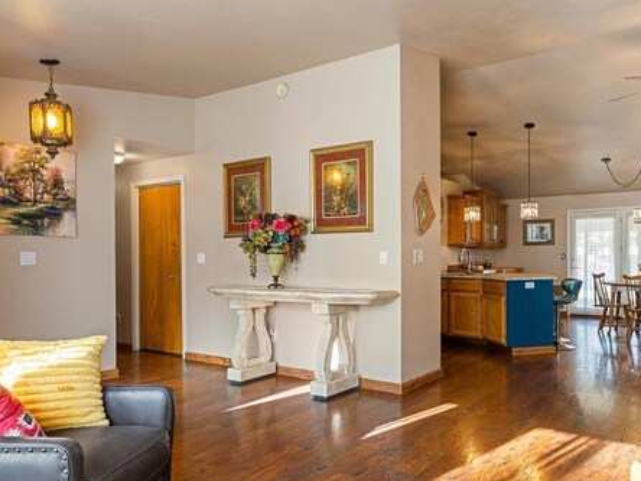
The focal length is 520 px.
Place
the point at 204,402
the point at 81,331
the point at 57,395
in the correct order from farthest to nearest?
the point at 81,331 > the point at 204,402 > the point at 57,395

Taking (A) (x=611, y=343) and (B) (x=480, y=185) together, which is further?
(B) (x=480, y=185)

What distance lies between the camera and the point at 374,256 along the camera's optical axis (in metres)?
4.49

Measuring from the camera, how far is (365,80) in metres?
4.50

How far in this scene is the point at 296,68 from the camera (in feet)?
15.9

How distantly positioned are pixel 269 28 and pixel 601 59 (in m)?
3.33

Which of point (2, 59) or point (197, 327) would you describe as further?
point (197, 327)

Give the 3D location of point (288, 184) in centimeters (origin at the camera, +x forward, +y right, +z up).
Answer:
(511, -31, 55)

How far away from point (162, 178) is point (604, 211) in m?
7.72

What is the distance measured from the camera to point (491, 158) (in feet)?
27.9

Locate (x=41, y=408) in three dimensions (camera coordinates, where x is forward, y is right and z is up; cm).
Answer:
(209, -108, -65)

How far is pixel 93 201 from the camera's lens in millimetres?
5183

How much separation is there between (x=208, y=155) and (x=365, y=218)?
217 centimetres

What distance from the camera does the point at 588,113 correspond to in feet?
21.0

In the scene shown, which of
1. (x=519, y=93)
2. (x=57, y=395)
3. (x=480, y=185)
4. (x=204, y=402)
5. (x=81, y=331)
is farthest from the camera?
(x=480, y=185)

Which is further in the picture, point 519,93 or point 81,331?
point 519,93

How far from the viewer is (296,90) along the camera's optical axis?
4999mm

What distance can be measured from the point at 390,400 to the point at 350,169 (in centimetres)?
199

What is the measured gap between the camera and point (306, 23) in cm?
382

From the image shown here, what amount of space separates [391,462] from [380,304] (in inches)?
66.2

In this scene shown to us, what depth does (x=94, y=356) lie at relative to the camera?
2.31 metres

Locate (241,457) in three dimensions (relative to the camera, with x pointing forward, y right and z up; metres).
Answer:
(3.01, -0.45, -1.24)

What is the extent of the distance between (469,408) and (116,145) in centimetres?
435
